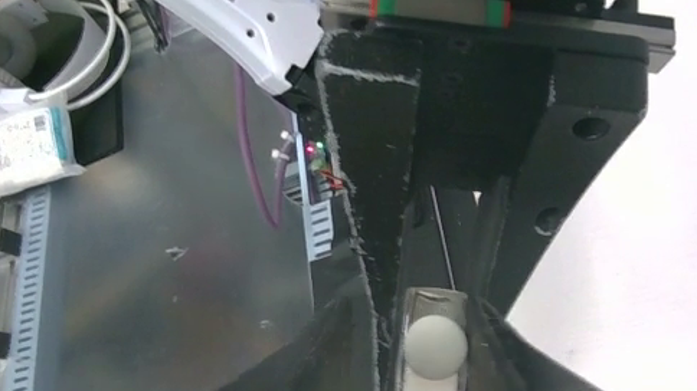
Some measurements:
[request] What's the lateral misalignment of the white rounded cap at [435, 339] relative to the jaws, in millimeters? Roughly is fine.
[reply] Should be 8 millimetres right.
